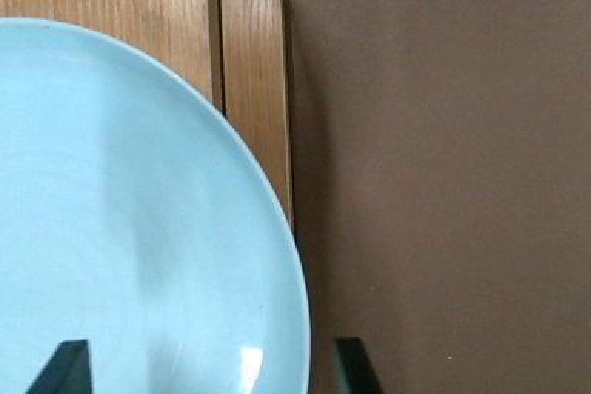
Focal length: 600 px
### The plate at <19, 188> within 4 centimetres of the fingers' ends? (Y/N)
N.

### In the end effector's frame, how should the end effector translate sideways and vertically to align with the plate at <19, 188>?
6.4 centimetres to the left; 4.2 centimetres up.

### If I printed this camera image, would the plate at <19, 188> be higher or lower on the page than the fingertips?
Higher.

